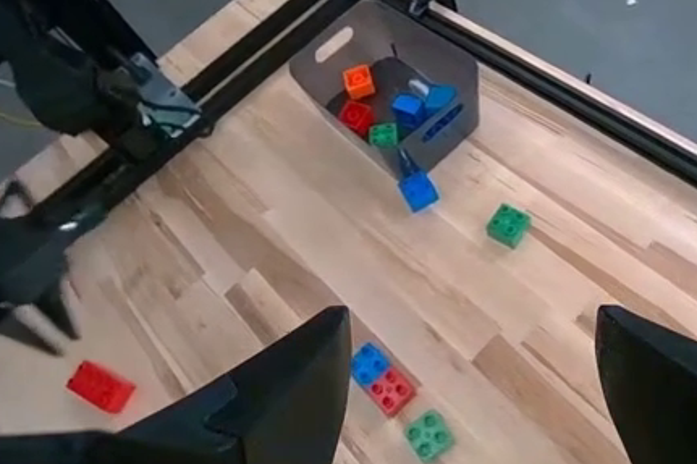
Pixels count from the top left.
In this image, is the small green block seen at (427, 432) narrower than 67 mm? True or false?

true

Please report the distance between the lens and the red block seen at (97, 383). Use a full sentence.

The distance between the lens and the red block seen at (97, 383) is 538 mm.

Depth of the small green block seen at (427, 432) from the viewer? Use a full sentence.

From the viewpoint of this photo, the small green block seen at (427, 432) is 446 mm away.

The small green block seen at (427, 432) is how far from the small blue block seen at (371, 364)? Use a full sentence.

Going straight from the small blue block seen at (371, 364) to the small green block seen at (427, 432) covers 81 mm.

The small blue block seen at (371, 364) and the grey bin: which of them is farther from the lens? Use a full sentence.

Between the small blue block seen at (371, 364) and the grey bin, the one lying at greater depth is the grey bin.

